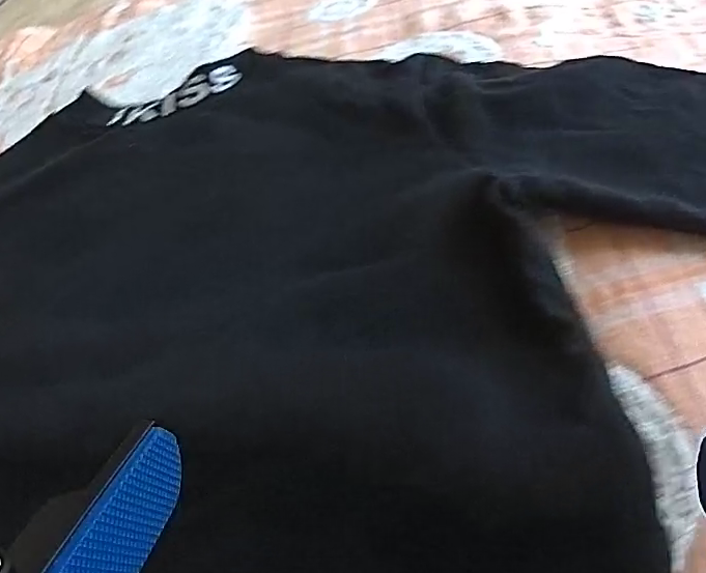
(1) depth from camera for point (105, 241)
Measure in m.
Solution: 0.316 m
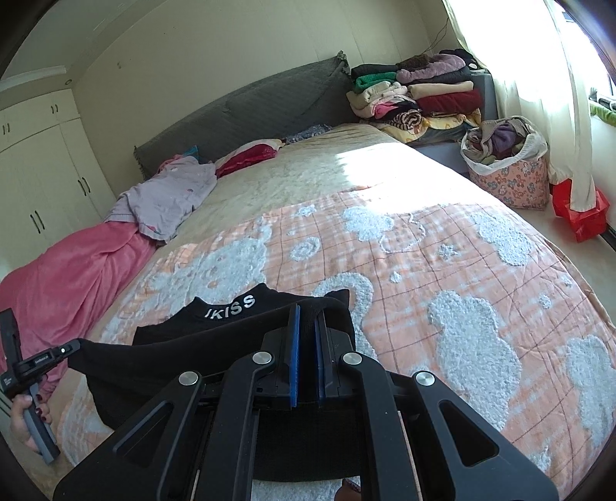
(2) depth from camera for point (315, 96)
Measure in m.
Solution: 1.605 m
